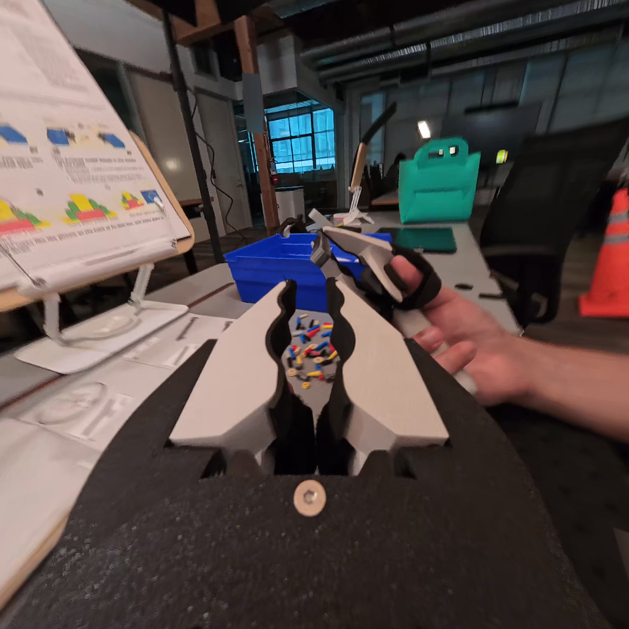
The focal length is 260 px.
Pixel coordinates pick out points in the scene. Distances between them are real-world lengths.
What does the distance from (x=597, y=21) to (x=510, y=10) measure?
1367 mm

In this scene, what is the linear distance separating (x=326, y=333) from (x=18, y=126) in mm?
492

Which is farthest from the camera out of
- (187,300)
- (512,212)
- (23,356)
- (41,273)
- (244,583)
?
(512,212)

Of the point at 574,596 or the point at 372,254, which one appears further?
the point at 372,254

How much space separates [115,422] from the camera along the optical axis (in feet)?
0.915

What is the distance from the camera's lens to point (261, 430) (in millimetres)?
68

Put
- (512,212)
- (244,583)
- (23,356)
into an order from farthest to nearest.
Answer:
(512,212) > (23,356) > (244,583)

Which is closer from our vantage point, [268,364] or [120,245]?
[268,364]

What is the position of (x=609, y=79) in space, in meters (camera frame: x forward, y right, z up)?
(4.415, 4.935, 3.927)

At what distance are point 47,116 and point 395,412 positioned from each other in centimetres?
58.4

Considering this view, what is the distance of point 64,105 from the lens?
393 mm

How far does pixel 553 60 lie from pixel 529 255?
21.765 ft

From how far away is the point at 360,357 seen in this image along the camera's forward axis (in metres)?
0.087

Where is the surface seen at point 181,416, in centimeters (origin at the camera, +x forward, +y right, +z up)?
(6.8, -3.4, -2.7)

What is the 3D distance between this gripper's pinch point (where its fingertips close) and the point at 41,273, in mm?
377

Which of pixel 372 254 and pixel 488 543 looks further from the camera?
pixel 372 254

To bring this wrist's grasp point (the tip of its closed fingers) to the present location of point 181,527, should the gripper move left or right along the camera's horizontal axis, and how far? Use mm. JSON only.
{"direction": "left", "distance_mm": 23}

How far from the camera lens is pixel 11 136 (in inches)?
13.17

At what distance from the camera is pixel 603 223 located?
3.609m

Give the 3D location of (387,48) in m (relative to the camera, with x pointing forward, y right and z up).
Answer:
(4.562, 1.266, 4.591)

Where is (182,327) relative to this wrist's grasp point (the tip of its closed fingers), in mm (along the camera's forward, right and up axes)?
(313, -232, -37)

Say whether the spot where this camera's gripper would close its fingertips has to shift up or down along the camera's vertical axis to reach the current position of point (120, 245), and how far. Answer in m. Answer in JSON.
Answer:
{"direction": "up", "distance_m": 0.092}

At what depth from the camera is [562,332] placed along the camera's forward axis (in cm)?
156.3

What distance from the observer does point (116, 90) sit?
3445mm

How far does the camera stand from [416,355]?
0.291 feet

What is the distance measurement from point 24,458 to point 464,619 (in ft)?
1.180

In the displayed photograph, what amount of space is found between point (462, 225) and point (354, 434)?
129.3 cm
